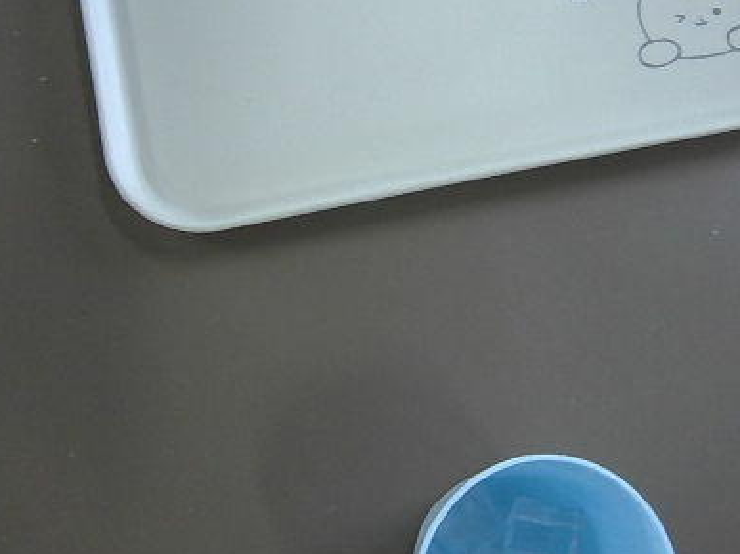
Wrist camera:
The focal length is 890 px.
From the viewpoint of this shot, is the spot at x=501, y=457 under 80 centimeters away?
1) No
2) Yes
2)

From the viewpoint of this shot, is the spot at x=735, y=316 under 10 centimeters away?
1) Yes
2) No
2)

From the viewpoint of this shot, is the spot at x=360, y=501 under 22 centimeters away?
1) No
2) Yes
1)

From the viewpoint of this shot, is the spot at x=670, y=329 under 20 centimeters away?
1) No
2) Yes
1)

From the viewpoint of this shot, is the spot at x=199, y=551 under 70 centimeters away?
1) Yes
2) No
1)

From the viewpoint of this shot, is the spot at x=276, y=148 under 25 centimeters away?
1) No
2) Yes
1)

